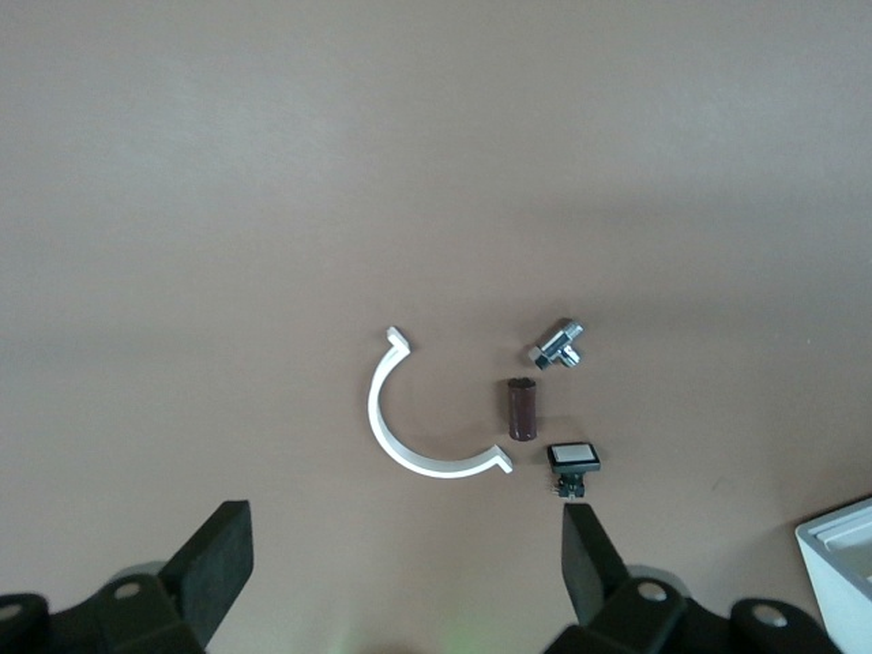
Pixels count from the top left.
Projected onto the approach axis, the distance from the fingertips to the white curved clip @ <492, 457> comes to 0.396 m.
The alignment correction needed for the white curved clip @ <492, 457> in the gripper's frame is 0.066 m right and 0.106 m down.
